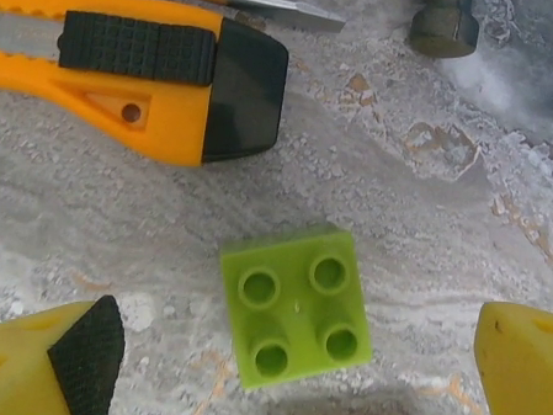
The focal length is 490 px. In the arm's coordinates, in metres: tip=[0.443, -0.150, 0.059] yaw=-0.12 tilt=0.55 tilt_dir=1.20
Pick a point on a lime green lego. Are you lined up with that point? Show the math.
Lime green lego: pixel (299, 325)
Where the gripper would land: (282, 306)
Error right in the picture ≈ 0.004 m
Error up in the picture ≈ -0.005 m
Picture right, in the arm's axes = (cos(yaw), sin(yaw)) = (cos(-0.12), sin(-0.12)) = (0.993, -0.120)
Picture up, in the arm's axes = (-sin(yaw), cos(yaw)) = (0.120, 0.993)
Move = error right × picture right + error up × picture up = 0.004 × (0.993, -0.120) + (-0.005) × (0.120, 0.993) = (0.003, -0.005) m
Goal = tip + move = (0.443, -0.150) + (0.003, -0.005) = (0.446, -0.155) m
Length of the move = √(0.003² + (-0.005)²) = 0.006 m
Lined up (within 0.02 m)? 0.006 < 0.02, so yes
